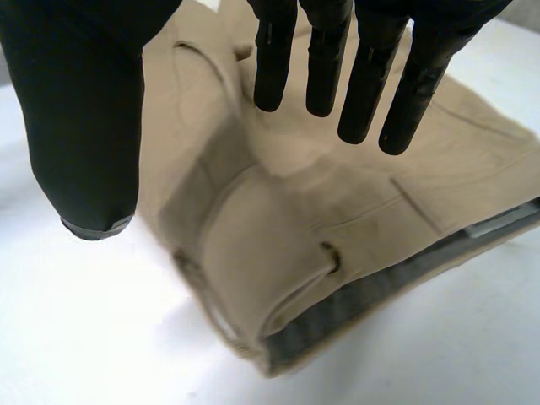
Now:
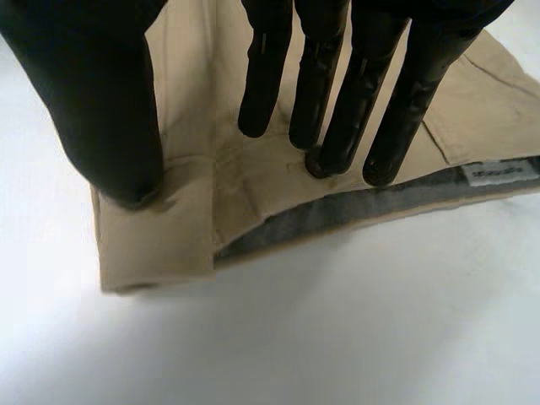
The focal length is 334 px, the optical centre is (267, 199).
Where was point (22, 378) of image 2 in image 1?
out of view
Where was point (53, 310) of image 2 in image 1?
out of view
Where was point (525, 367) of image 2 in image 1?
out of view
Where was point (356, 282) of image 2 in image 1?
[379, 359]
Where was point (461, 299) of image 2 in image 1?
[485, 357]
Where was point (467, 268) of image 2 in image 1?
[485, 322]
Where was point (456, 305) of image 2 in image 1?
[481, 365]
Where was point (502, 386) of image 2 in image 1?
out of view
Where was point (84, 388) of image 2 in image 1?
out of view
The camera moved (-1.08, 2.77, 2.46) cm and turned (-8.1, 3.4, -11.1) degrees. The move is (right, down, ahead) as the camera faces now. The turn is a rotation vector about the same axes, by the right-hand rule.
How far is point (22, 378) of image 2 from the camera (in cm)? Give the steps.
Match in image 1: out of view, so can't triangulate
Depth ≈ 11.8 cm
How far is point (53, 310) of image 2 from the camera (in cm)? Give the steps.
Match in image 1: out of view, so can't triangulate
Depth ≈ 13.0 cm
